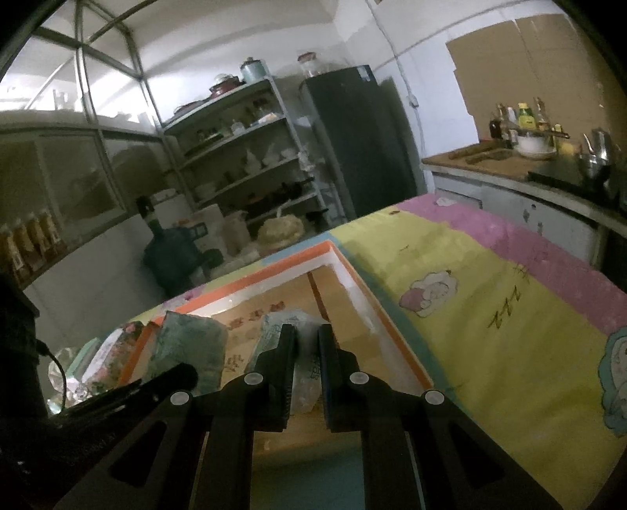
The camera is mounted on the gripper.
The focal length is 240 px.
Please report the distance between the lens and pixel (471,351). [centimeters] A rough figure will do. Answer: 13 centimeters.
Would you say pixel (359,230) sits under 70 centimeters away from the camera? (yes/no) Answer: Yes.
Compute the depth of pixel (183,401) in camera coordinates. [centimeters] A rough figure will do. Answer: 6 centimeters.
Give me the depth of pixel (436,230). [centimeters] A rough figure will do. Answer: 28 centimeters.
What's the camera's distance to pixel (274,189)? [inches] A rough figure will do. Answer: 82 inches.
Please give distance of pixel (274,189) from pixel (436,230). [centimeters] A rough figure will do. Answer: 197 centimeters.
